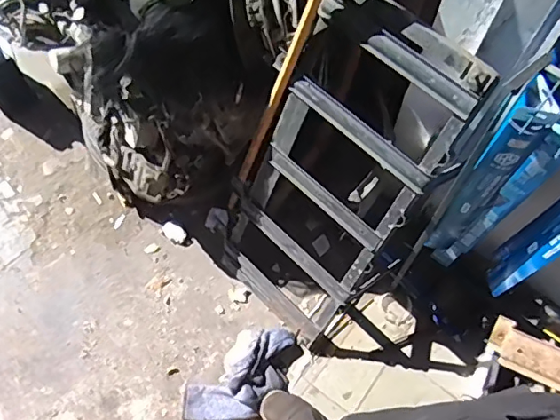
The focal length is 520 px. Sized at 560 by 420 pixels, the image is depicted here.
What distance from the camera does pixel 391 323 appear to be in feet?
4.767

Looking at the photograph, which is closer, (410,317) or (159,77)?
(159,77)

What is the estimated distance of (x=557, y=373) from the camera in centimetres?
66.6

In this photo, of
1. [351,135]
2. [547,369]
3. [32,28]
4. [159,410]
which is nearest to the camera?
[547,369]

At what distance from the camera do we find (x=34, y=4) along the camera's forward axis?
149.4cm

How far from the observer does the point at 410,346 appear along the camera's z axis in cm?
142.0

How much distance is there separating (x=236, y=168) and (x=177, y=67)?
1.127ft

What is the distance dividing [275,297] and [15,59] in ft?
3.754

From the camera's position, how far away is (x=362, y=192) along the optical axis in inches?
44.33

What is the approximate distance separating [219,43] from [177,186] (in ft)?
1.257

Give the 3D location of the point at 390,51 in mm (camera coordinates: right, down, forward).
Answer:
(205, -293, 960)

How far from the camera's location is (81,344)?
1.419m

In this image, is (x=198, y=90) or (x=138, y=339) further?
(x=138, y=339)

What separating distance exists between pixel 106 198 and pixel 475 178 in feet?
3.666

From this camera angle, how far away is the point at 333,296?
4.177 ft

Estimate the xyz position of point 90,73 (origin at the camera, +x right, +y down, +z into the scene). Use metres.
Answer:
(-0.475, -0.341, 1.335)

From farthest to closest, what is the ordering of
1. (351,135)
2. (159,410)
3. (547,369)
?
1. (159,410)
2. (351,135)
3. (547,369)

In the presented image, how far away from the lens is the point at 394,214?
3.585 ft

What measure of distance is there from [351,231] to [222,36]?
1.698 ft

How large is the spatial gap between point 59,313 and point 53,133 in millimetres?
592

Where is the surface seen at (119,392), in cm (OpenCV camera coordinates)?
(-42.5, 48.5, 137.3)

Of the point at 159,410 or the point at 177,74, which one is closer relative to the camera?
the point at 177,74

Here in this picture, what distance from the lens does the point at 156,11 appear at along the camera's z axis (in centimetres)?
109.2
